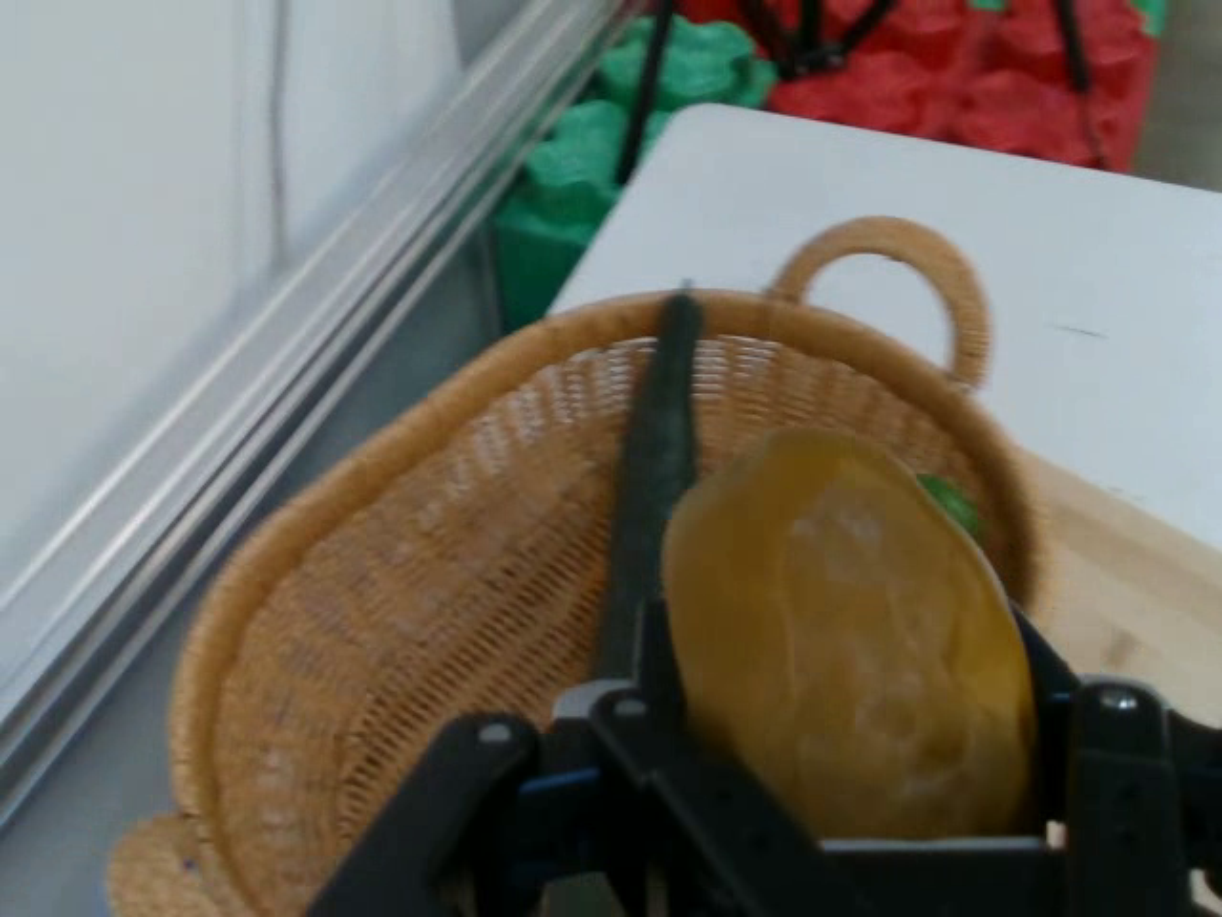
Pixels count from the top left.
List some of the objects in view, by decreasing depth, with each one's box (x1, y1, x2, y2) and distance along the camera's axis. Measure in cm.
1. red egg crate: [680, 0, 1157, 172], 109.0 cm
2. wicker basket: [109, 218, 1043, 917], 52.1 cm
3. wooden board: [1031, 458, 1222, 726], 51.6 cm
4. green vegetable: [592, 292, 703, 678], 46.4 cm
5. green vegetable: [918, 474, 981, 541], 45.8 cm

